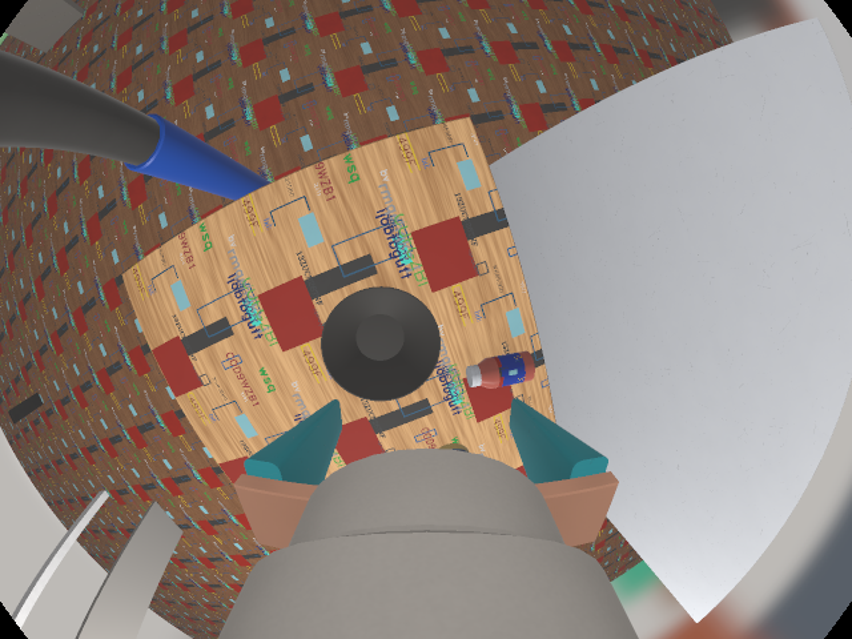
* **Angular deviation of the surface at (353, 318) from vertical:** 46°
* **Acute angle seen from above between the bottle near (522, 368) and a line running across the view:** 5°
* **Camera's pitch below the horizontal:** 74°
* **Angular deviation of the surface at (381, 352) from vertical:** 90°
